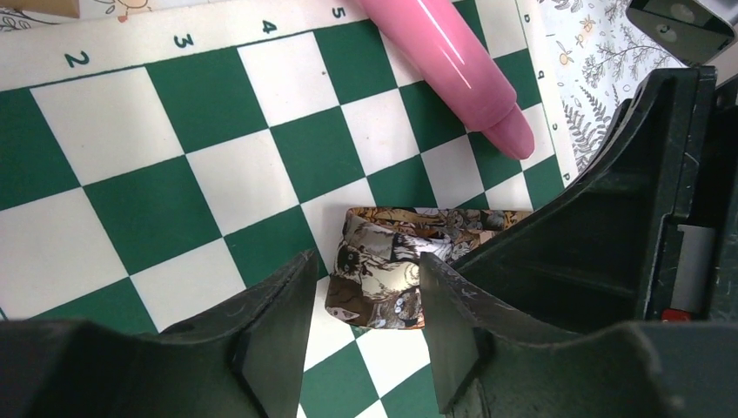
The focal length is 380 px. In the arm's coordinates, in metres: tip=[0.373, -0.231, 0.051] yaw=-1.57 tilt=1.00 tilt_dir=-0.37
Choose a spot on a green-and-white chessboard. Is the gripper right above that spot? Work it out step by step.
Green-and-white chessboard: at (208, 122)
Spot straight below the gripper: (352, 257)
Gap right in the image ≈ -0.055 m
Gap up in the image ≈ 0.057 m
Image right, in the arm's axes = (cos(yaw), sin(yaw)) = (cos(-1.57), sin(-1.57)) = (0.001, -1.000)
Image up, in the arm's axes = (-sin(yaw), cos(yaw)) = (1.000, 0.001)
Move = gap right × image right + gap up × image up = -0.055 × (0.001, -1.000) + 0.057 × (1.000, 0.001) = (0.057, 0.055) m
Goal = tip + move = (0.373, -0.231) + (0.057, 0.055) = (0.430, -0.176) m
Distance to move = √(0.057² + 0.055²) = 0.079 m
Lined up (within 0.02 m)? 0.079 ≥ 0.02, so no
